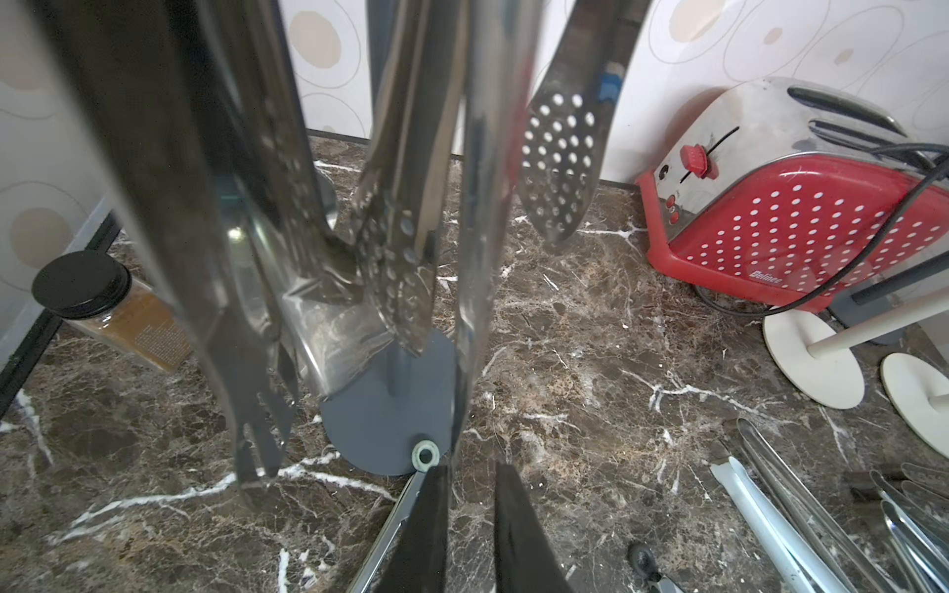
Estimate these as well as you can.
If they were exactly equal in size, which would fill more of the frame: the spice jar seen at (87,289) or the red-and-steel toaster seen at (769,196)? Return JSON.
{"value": "the spice jar"}
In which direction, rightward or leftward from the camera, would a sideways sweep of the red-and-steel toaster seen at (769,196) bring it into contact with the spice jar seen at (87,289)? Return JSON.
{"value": "leftward"}
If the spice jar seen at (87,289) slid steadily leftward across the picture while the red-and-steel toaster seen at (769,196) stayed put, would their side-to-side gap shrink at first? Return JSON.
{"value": "no"}
